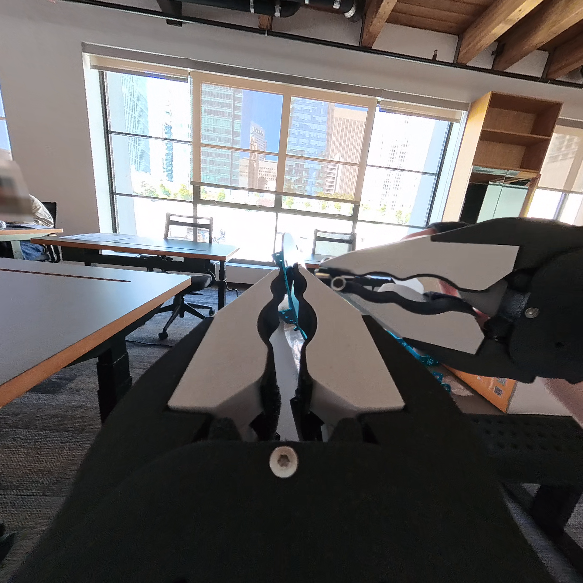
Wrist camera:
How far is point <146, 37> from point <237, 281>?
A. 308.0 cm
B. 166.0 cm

A

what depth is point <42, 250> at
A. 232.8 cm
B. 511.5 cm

A

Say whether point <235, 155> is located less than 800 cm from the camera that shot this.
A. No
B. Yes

B

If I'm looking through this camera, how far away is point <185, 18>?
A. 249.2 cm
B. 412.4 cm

A

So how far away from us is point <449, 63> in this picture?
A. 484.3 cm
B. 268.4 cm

B

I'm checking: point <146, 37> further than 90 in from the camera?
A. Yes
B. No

A

